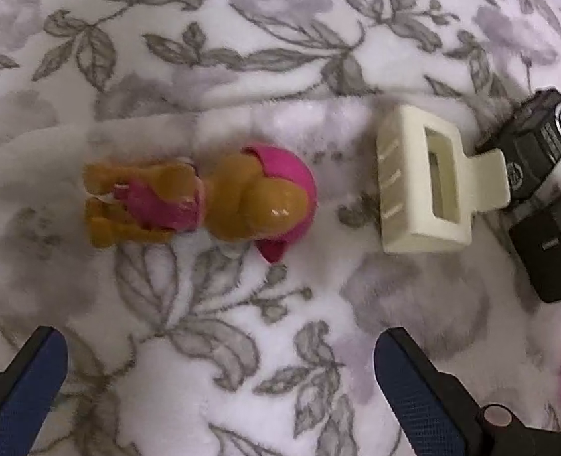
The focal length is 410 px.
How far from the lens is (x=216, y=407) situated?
0.458 feet

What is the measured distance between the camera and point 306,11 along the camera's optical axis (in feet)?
0.634

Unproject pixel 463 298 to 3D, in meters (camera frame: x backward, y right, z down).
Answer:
(-0.162, 0.080, 0.030)

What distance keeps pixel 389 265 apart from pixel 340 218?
0.028 meters

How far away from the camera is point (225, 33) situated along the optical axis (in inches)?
7.22

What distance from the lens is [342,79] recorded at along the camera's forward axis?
183 mm

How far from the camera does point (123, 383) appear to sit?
13.7cm

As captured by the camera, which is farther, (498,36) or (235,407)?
(498,36)

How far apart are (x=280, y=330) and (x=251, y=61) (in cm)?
12.1

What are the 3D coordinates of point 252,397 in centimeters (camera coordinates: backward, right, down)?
(-14.2, -0.9, 6.3)

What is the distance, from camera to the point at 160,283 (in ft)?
0.487

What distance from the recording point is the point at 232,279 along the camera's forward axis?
15.3 centimetres

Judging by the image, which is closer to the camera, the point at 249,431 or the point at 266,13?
the point at 249,431

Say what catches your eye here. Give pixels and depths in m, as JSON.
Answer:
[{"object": "black toy car", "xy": [536, 136], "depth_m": 0.157}]

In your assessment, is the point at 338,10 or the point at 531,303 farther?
the point at 338,10

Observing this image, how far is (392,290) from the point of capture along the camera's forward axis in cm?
16.0

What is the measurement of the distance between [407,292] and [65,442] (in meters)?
0.149
